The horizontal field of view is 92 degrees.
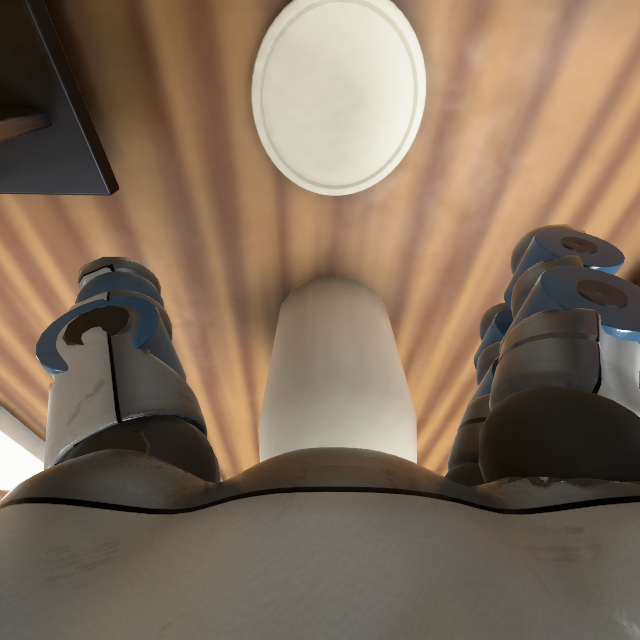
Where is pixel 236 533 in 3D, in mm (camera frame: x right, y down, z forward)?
(-8, 21, 31)

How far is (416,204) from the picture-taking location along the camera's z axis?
0.770 ft

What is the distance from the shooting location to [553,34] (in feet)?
0.56

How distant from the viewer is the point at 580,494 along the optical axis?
0.04 metres

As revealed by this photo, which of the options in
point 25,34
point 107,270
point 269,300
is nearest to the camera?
point 107,270

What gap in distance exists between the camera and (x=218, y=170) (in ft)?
0.72

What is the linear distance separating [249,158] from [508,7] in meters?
0.17

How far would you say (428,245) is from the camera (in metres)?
0.26

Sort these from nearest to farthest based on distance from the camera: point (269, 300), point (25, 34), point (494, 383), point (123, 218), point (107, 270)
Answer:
point (494, 383) < point (107, 270) < point (25, 34) < point (123, 218) < point (269, 300)

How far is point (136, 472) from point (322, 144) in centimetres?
21.0

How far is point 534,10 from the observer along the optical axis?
0.17 metres

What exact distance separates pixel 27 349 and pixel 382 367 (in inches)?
15.41

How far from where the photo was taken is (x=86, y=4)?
16.4 centimetres

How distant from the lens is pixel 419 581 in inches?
1.06

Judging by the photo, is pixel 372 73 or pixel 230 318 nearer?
pixel 372 73

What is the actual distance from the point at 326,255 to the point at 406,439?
156 millimetres

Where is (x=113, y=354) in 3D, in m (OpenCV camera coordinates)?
(-0.045, 0.008, 0.067)

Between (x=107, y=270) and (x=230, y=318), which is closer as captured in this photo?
(x=107, y=270)

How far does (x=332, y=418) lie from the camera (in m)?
0.18

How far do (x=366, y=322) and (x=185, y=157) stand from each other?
17.3cm

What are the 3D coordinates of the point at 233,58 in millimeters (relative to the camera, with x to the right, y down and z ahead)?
(-50, -151, 178)

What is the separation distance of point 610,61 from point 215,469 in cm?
28.5
